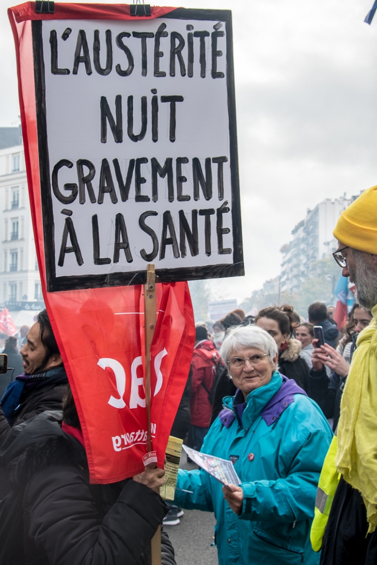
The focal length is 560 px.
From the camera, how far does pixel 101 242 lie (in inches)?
76.6

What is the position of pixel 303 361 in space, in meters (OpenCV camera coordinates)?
(0.97, 0.67, 4.71)

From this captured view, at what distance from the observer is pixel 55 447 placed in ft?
5.92

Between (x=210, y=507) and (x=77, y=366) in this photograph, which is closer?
(x=77, y=366)

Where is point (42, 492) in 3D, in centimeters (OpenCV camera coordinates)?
(-45, 65, 172)

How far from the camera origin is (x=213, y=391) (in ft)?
22.1

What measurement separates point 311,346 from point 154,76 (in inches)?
182

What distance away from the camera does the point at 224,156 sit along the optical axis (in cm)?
211

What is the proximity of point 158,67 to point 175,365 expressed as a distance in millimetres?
1091

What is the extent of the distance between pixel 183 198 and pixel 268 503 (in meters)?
1.29

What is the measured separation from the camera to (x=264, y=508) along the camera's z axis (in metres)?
2.28

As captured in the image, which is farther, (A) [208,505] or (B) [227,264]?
(A) [208,505]

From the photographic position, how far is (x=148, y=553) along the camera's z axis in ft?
6.23

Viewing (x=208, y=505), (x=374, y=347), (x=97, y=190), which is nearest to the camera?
(x=374, y=347)

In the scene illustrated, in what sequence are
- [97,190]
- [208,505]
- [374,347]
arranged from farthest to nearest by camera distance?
[208,505]
[97,190]
[374,347]

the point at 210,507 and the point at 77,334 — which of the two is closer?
the point at 77,334

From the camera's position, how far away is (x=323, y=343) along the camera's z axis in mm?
4401

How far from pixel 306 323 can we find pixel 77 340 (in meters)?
4.78

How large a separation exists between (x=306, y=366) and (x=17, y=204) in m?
44.4

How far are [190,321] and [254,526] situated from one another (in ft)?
3.37

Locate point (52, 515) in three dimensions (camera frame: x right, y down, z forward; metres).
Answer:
(-0.41, 0.70, 1.66)

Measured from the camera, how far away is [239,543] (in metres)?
2.48

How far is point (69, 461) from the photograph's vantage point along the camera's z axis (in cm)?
181
